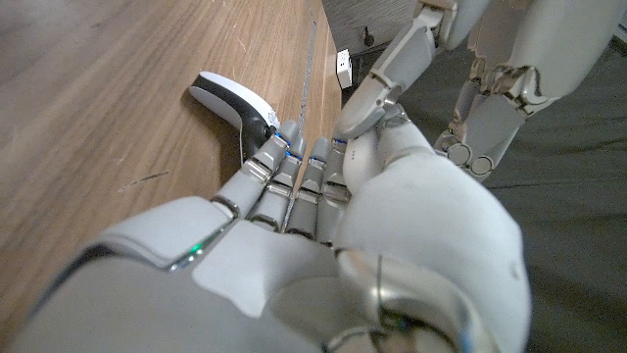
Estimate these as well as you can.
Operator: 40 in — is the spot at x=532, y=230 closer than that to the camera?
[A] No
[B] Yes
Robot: B
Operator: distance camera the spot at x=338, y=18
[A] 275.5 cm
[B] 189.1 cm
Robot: B
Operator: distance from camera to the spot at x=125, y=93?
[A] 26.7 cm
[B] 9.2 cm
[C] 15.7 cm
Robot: C
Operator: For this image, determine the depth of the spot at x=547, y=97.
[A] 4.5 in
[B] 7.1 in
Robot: A
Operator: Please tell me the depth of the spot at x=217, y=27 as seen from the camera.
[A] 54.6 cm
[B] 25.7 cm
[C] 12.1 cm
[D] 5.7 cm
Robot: B
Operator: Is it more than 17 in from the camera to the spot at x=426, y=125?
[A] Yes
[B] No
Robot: A
